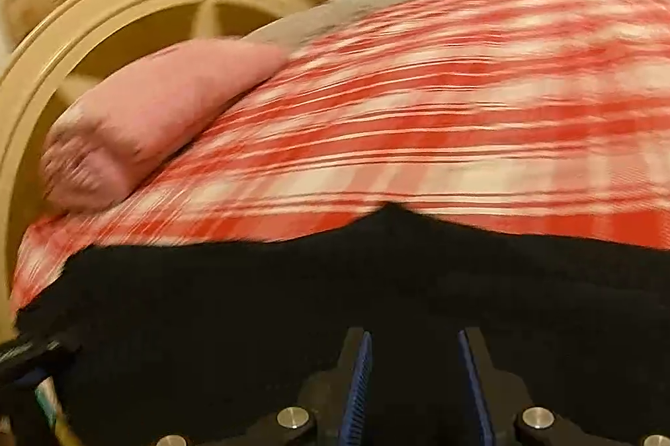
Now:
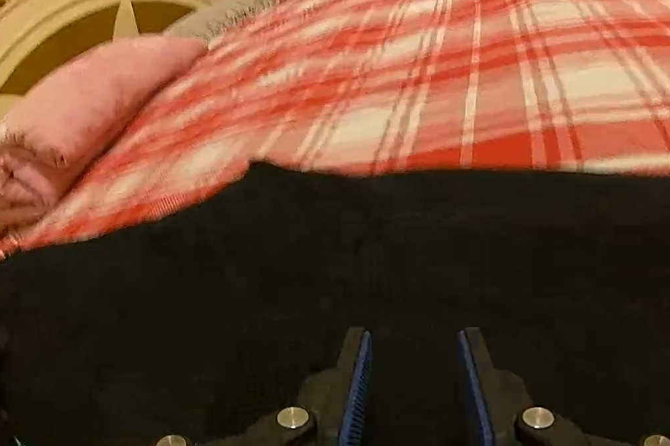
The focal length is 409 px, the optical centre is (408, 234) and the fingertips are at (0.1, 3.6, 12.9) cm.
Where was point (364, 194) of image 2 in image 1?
[490, 250]
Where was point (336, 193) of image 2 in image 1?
[462, 245]
